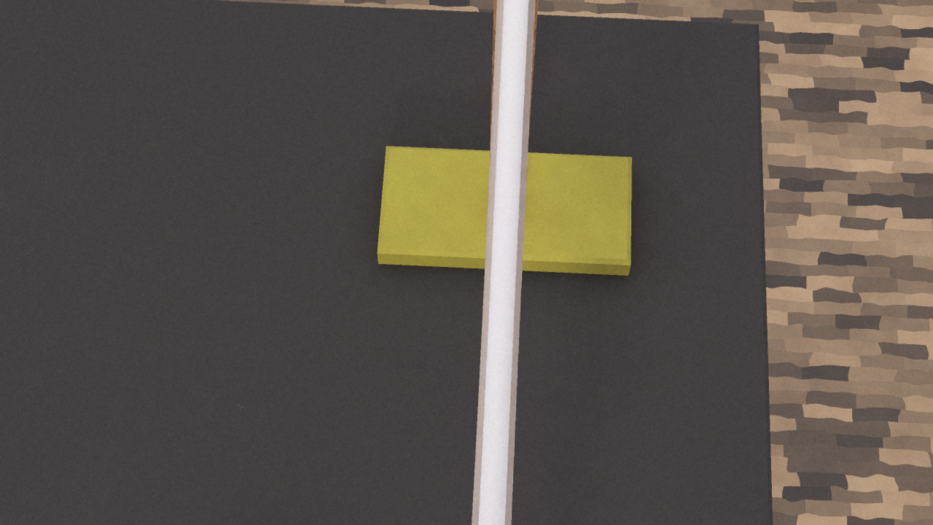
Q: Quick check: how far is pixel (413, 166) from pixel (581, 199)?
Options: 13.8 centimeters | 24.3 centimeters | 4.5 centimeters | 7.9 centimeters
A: 7.9 centimeters
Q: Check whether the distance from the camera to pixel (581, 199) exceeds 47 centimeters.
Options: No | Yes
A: Yes
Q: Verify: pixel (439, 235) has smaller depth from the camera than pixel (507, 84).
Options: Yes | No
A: No
